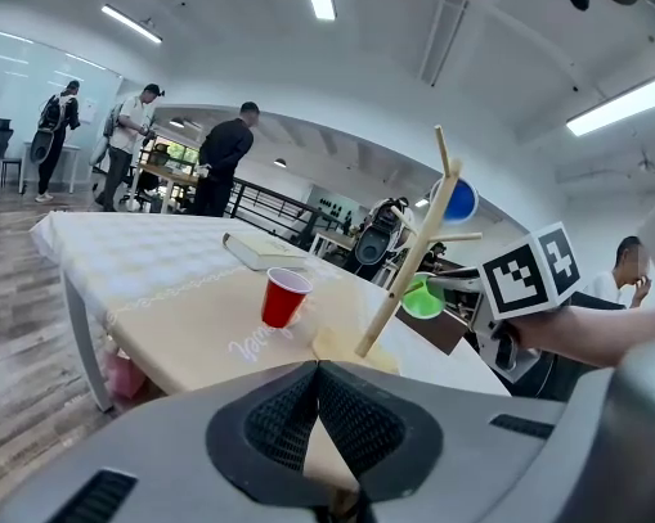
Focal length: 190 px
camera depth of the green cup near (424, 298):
1.0 feet
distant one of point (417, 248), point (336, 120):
Point (336, 120)
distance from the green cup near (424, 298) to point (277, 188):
16.5 feet
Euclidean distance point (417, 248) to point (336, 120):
10.1 feet
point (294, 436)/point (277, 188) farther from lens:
Point (277, 188)
